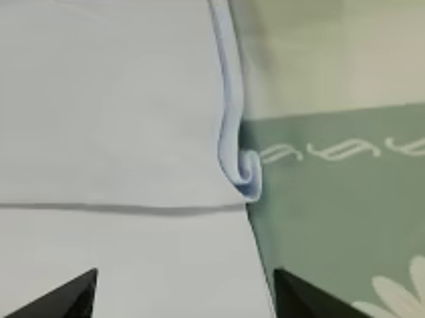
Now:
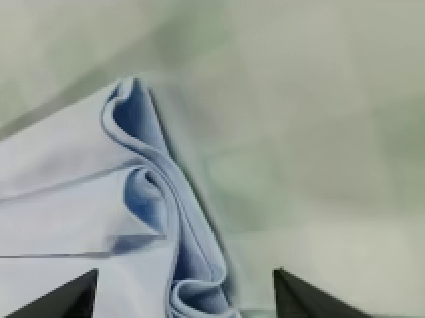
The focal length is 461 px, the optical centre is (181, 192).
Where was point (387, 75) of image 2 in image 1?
out of view
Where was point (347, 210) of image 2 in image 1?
out of view
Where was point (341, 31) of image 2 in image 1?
out of view
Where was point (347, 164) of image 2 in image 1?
out of view
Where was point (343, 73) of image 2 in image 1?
out of view
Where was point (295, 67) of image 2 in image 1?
out of view
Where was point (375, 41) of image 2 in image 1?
out of view
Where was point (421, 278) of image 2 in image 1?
out of view
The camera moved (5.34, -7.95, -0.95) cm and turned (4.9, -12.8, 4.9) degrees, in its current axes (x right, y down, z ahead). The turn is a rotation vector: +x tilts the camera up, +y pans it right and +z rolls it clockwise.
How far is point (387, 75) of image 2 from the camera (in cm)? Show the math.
In image 1: out of view, so can't triangulate
Depth by eye: about 15.4 cm
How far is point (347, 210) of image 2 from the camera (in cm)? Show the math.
In image 1: out of view, so can't triangulate
Depth by eye: about 18.4 cm
